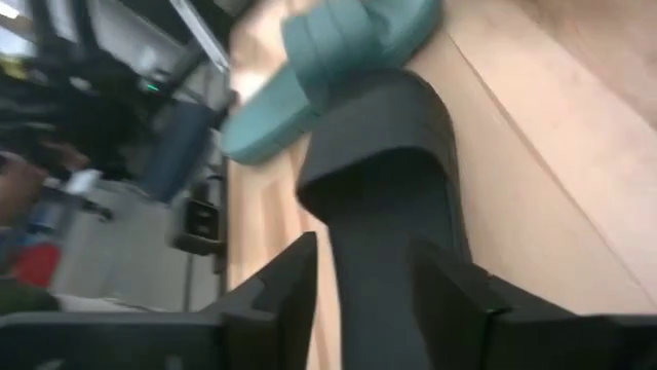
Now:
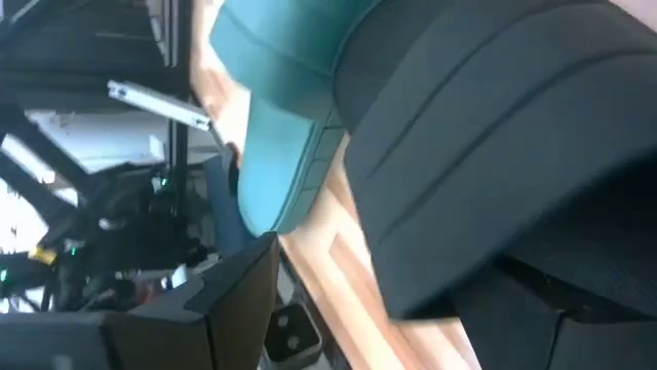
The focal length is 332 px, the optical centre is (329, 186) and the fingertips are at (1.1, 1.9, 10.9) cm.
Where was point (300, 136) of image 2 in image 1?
[295, 107]
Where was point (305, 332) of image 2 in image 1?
[213, 229]
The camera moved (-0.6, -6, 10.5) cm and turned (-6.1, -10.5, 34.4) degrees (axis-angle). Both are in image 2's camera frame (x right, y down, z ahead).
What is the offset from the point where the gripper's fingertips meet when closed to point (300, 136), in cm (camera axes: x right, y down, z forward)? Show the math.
Same point in image 1: (295, 107)
Lens distortion: small
With the camera's turn undone = (295, 107) rotated by (6.1, 10.5, -34.4) degrees = (303, 88)
Shift in y = 88 - 136 = -48 px
Pixels from centre = 88 - 186 = -98 px
Depth = (focal length × move down - pixels from centre × move ahead) / shift = (332 × (-6) - (-98) × 10.5) / (-48) = (-1992 - (-1029)) / (-48) = -963 / (-48) = 20.1 cm
Right of the camera = (x - centre x) × depth / focal length = (300 - 329) × 20.1 / 332 = -1.8 cm
Down from the camera = (y - centre y) × depth / focal length = (136 - 186) × 20.1 / 332 = -3.0 cm
From the fingertips = (right, down, depth) - fingertips = (-1.8, -3.0, 20.1) - (1.1, 1.9, 10.9) = (-2.9, -4.9, 9.2) cm
If I closed now, would that point be between the fingertips? no
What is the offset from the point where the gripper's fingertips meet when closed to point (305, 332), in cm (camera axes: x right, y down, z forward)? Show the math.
Same point in image 1: (213, 229)
Lens distortion: small
With the camera's turn undone = (213, 229) rotated by (6.1, 10.5, -34.4) degrees = (307, 232)
Shift in y = 232 - 332 = -100 px
Pixels from centre = 232 - 186 = 46 px
Depth = (focal length × move down - pixels from centre × move ahead) / shift = (332 × (-6) - 46 × 10.5) / (-100) = (-1992 - 483) / (-100) = -2475 / (-100) = 24.8 cm
Right of the camera = (x - centre x) × depth / focal length = (305 - 329) × 24.8 / 332 = -1.8 cm
Down from the camera = (y - centre y) × depth / focal length = (332 - 186) × 24.8 / 332 = 10.9 cm
From the fingertips = (right, down, depth) - fingertips = (-1.8, 10.9, 24.8) - (1.1, 1.9, 10.9) = (-2.9, 9.0, 13.9) cm
If I closed now, would that point be between the fingertips? no
